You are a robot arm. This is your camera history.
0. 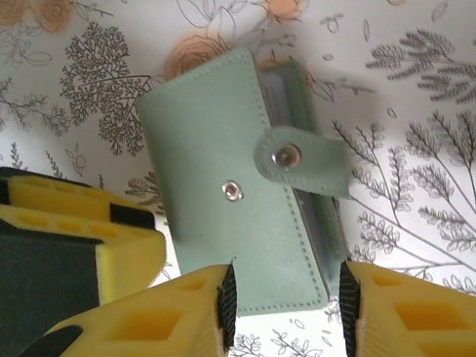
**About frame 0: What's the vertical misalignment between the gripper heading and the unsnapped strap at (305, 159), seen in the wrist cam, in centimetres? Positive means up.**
+0.4

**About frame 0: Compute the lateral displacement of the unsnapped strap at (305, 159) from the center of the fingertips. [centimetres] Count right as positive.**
+0.7

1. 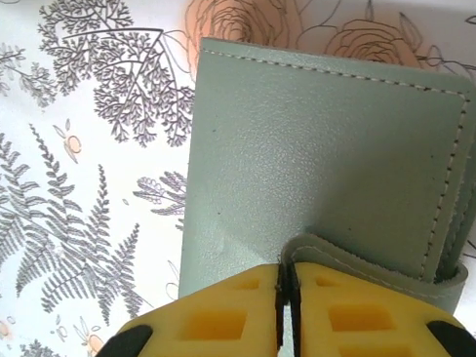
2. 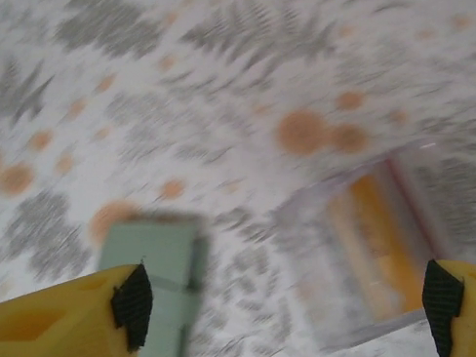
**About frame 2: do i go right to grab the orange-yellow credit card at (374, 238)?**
yes

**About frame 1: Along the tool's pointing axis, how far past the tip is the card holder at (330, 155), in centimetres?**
0.8

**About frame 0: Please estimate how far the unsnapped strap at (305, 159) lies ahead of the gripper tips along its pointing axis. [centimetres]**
5.4

